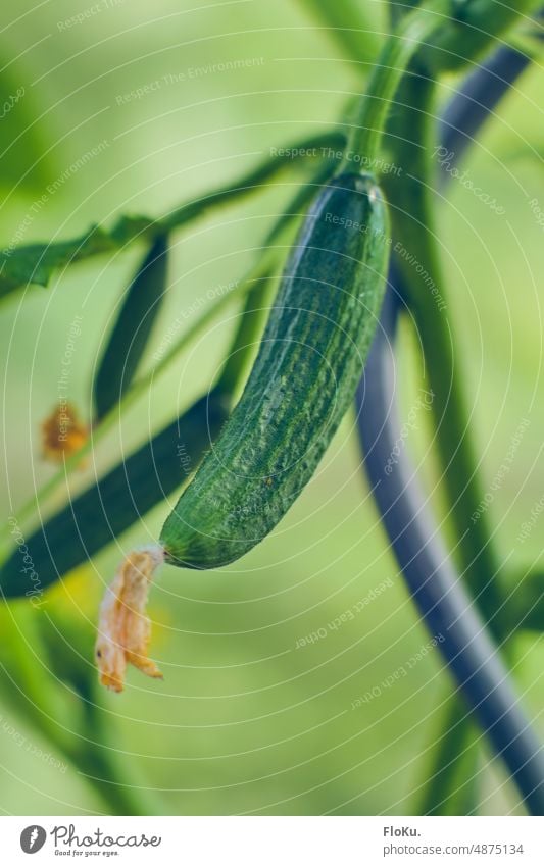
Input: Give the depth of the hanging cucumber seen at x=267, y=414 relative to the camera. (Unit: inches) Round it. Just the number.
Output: 10
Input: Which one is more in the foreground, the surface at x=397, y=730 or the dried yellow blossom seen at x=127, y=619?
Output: dried yellow blossom seen at x=127, y=619
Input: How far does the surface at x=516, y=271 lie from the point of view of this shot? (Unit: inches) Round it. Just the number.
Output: 13
